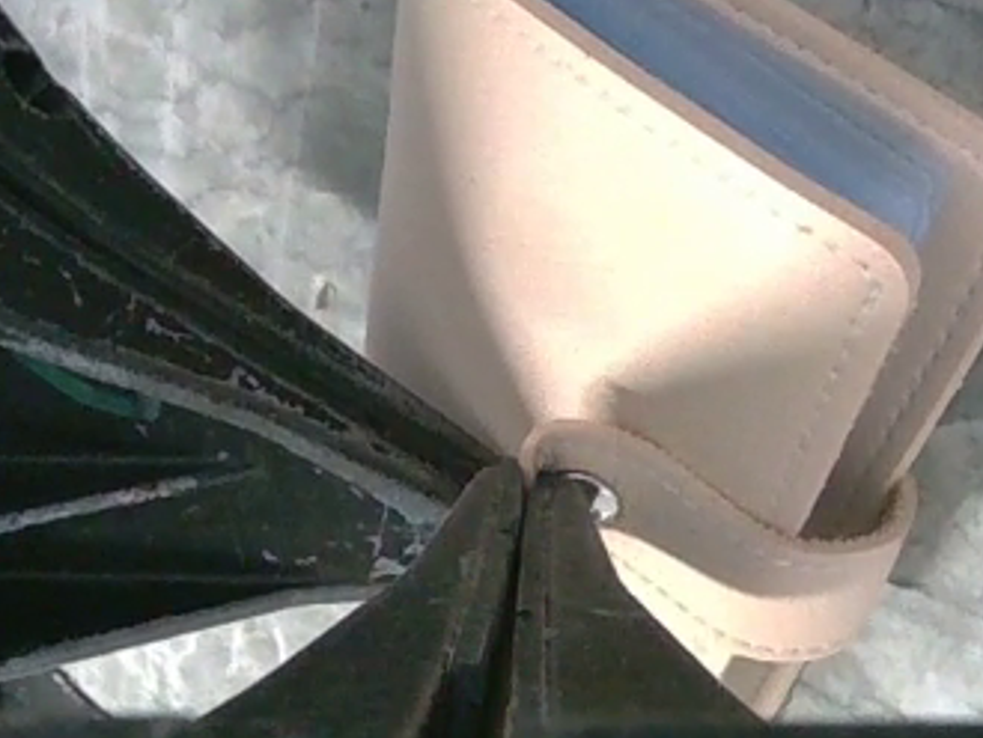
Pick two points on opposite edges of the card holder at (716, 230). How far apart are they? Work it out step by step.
Actual span ≈ 7.1 cm
Opposite edges: (390, 123), (918, 442)
Span in pixels = √((918 − 390)² + (442 − 123)²) = 617 px
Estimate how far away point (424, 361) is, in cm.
16.9
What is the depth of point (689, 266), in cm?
12.9
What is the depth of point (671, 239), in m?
0.130
